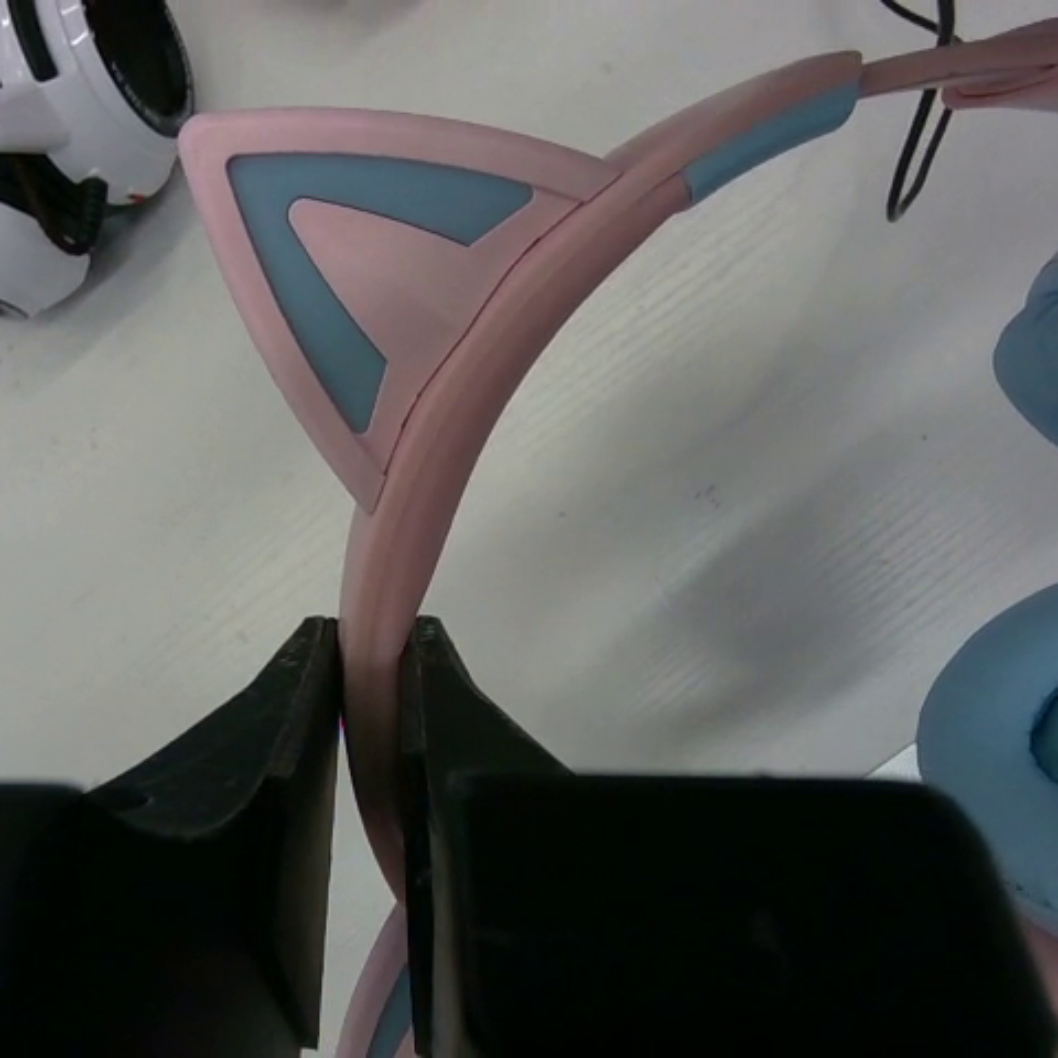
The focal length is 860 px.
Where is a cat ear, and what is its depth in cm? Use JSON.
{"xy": [366, 230], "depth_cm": 10.5}
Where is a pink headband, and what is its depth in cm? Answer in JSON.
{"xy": [459, 314], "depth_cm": 11.0}
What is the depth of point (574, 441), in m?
0.330
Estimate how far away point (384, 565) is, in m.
0.122
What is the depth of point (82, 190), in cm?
29.9
